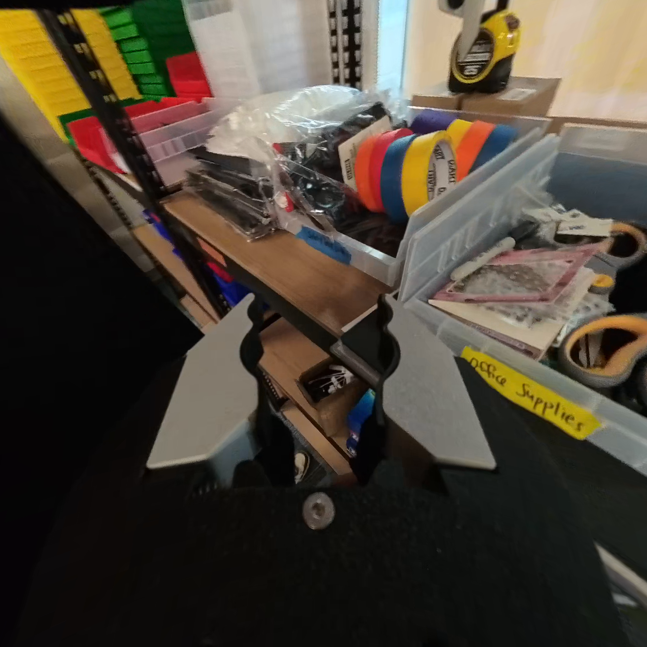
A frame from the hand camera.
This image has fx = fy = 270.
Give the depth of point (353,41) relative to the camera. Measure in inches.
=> The camera is 26.4 in from point (353,41).
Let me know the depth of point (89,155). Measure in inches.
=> Depth: 29.0 in.
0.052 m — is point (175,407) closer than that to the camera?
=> No.
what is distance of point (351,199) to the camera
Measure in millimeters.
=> That's 346 mm.
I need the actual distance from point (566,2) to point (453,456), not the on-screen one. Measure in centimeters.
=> Around 79.5 cm, point to point.
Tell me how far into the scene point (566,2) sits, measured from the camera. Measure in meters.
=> It's 0.460 m away.
